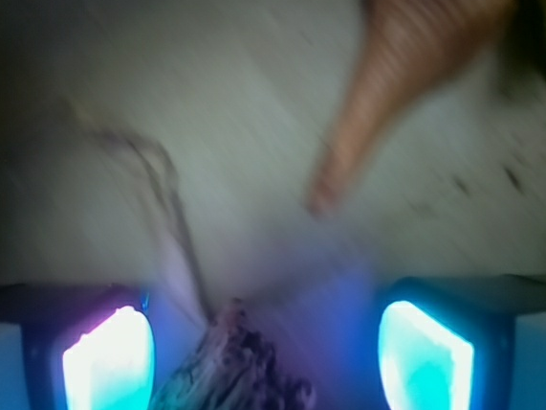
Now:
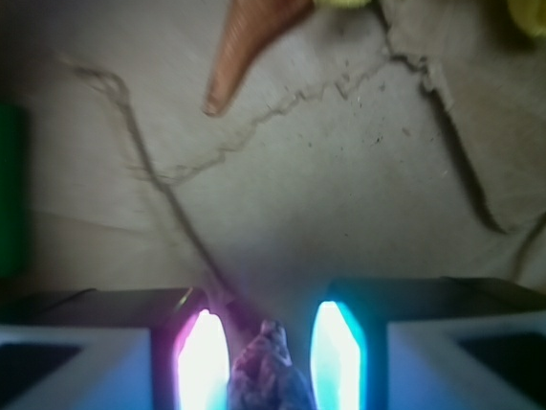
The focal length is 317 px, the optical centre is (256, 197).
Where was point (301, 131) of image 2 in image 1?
[459, 241]
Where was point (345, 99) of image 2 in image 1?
[518, 189]
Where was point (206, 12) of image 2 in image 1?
[311, 53]
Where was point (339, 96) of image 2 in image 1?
[510, 184]
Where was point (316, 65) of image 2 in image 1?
[476, 139]
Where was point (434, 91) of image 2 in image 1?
out of view
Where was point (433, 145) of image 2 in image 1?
out of view
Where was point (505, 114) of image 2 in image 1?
out of view
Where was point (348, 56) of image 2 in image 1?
[517, 127]
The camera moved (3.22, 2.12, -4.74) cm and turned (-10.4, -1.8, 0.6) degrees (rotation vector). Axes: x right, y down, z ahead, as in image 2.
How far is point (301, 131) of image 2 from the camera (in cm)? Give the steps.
Same point in image 1: (459, 241)
Lens distortion: too large to triangulate
Depth by eye ≈ 11.7 cm
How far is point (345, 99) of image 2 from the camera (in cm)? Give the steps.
Same point in image 1: (518, 189)
Lens distortion: too large to triangulate
Depth by eye ≈ 11.5 cm
